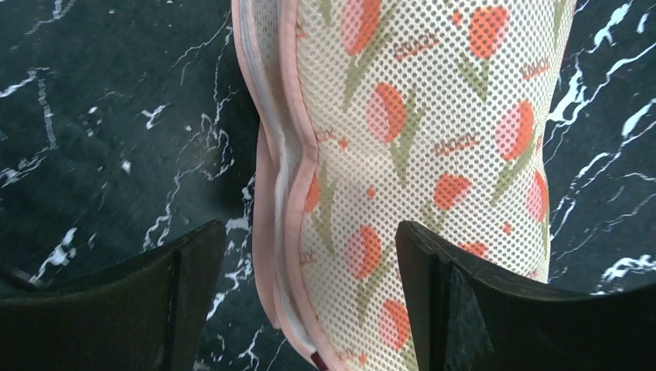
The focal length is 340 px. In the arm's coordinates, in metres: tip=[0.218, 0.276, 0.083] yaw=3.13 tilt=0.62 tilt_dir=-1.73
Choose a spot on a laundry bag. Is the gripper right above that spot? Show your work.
Laundry bag: at (418, 116)
Spot straight below the gripper: (305, 206)
Gap right in the picture ≈ 0.057 m
Gap up in the picture ≈ 0.047 m
Picture right, in the arm's axes = (cos(yaw), sin(yaw)) = (cos(3.13), sin(3.13)) = (-1.000, 0.012)
Picture up, in the arm's axes = (-sin(yaw), cos(yaw)) = (-0.012, -1.000)
Move = gap right · picture right + gap up · picture up = 0.057 · (-1.000, 0.012) + 0.047 · (-0.012, -1.000) = (-0.058, -0.046) m
Goal = tip + move = (0.218, 0.276) + (-0.058, -0.046) = (0.160, 0.230) m
Length of the move = √((-0.058)² + (-0.046)²) = 0.074 m
Lined up (within 0.02 m)? 0.074 ≥ 0.02, so no
